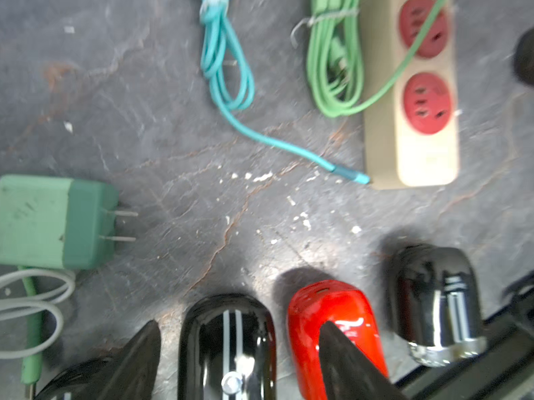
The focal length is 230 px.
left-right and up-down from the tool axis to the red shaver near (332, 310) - right: 5.3 cm, down: 2.4 cm
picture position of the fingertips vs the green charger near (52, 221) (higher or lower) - lower
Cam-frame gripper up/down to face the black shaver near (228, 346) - down
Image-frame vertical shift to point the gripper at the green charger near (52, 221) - up
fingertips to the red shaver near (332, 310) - 6.4 cm
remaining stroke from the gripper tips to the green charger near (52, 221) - 2.8 cm
